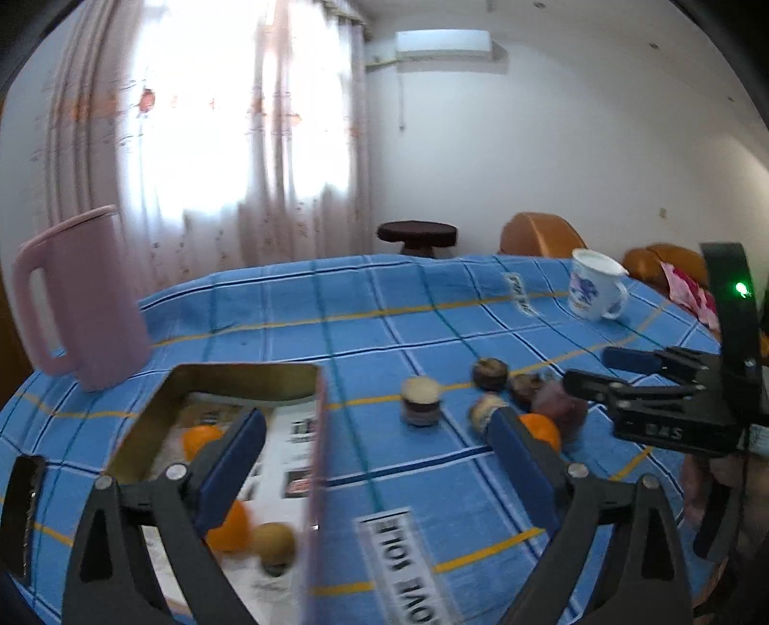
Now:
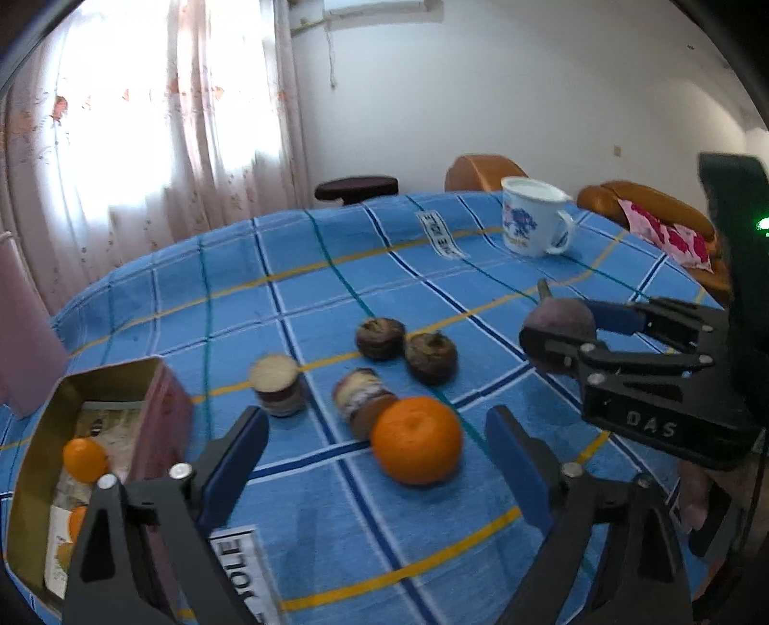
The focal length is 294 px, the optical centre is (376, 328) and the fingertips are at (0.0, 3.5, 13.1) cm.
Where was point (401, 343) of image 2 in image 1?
[507, 379]
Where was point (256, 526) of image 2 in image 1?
[411, 507]
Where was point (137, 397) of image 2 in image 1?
[263, 397]
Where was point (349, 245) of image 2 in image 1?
[449, 294]
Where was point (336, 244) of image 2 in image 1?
[439, 291]
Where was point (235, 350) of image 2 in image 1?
[363, 369]
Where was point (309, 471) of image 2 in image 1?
[451, 466]
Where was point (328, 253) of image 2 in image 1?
[431, 298]
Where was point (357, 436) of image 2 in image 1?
[484, 442]
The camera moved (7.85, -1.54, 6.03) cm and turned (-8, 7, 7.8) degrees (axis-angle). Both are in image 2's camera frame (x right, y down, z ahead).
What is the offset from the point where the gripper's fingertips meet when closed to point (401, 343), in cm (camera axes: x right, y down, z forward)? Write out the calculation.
Same point in image 1: (507, 379)
Lens distortion: too large to triangulate
Depth: about 22.1 cm
Right of the camera = (x - centre x) * depth / focal length = (401 - 376) * 22.1 / 294 = 1.9 cm
Down from the camera = (y - centre y) * depth / focal length = (343 - 328) * 22.1 / 294 = 1.1 cm
From the fingertips = (right, down, depth) - fingertips = (1.9, 1.1, 22.1) - (0.0, 3.5, 13.1) = (1.9, -2.4, 9.0) cm
Is that point where the fingertips would close? no
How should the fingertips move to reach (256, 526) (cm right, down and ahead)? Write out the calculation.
Same point in image 1: (411, 507)
Lens distortion: too large to triangulate
Depth: about 12.0 cm
Right of the camera: about -6.3 cm
Down from the camera: about 10.4 cm
From the fingertips = (right, down, depth) - fingertips = (-6.3, 10.4, 12.0) - (0.0, 3.5, 13.1) = (-6.3, 6.9, -1.1) cm
Is that point where the fingertips would close? no
